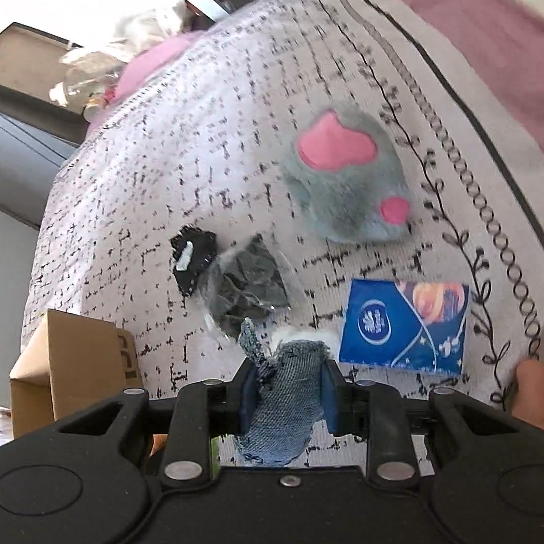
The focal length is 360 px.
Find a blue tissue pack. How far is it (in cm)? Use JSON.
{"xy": [406, 333], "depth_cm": 18.7}
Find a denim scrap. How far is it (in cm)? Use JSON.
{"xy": [287, 405], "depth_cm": 12.6}
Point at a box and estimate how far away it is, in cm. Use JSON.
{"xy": [79, 362], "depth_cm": 26.1}
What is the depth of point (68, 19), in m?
0.746
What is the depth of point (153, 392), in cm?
29.6
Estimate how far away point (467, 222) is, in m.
0.212
